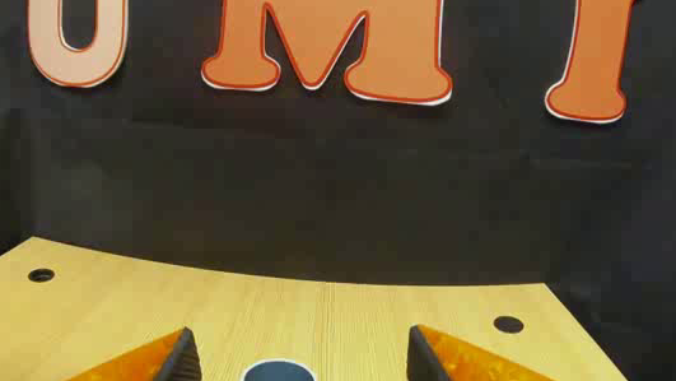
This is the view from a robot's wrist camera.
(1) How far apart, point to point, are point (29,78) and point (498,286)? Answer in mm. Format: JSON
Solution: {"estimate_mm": 1106}
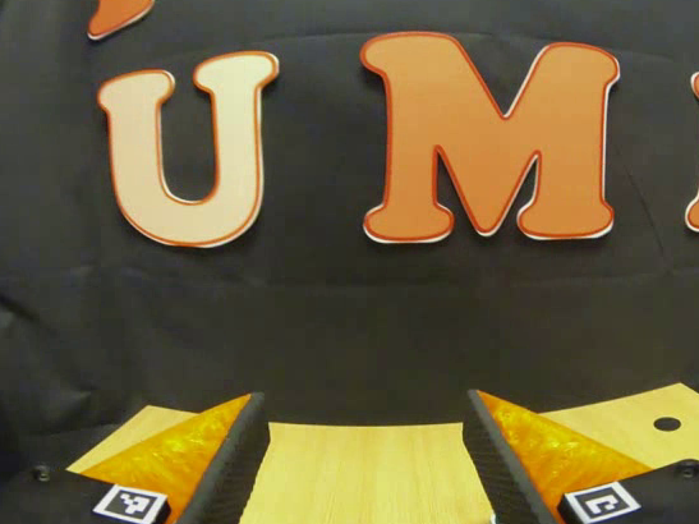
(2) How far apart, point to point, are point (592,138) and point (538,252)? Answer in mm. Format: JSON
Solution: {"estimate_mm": 111}
